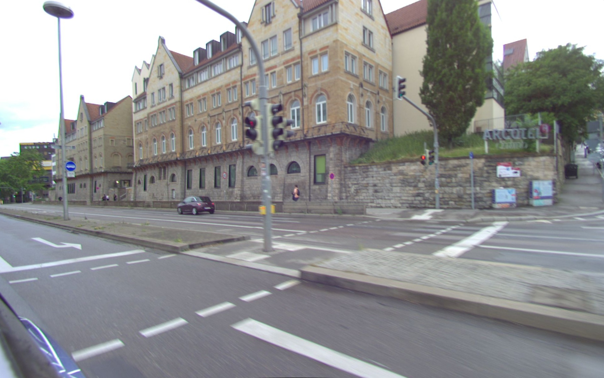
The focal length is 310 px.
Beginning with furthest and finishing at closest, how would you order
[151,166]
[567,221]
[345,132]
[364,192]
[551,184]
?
[151,166] → [345,132] → [364,192] → [551,184] → [567,221]

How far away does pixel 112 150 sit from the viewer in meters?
60.3

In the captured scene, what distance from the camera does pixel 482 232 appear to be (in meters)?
10.8

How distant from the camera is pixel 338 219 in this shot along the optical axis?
708 inches

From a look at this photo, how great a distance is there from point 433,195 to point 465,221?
4.58m

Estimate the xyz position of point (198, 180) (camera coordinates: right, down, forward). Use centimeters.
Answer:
(-1162, -81, 3701)

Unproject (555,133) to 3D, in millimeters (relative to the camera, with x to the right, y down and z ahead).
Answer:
(20899, -4314, 25414)

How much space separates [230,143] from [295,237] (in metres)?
24.3

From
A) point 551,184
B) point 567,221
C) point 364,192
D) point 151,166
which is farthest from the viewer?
point 151,166

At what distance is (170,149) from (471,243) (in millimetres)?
39299

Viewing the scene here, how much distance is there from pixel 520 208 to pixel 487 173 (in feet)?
8.00

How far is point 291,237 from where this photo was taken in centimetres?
1040

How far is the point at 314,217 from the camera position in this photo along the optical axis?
19.3 metres

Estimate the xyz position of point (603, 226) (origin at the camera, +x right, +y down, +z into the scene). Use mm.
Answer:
(11130, 1342, 11404)

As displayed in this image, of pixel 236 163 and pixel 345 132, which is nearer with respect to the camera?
pixel 345 132

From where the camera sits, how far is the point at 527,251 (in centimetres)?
713

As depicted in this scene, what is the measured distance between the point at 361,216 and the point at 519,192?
9.18 m

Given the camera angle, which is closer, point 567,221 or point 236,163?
point 567,221

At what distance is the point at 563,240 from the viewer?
8.72 meters

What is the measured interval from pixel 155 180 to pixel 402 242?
1609 inches

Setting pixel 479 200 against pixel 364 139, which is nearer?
pixel 479 200

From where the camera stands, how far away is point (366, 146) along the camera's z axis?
1056 inches

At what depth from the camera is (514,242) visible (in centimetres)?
839
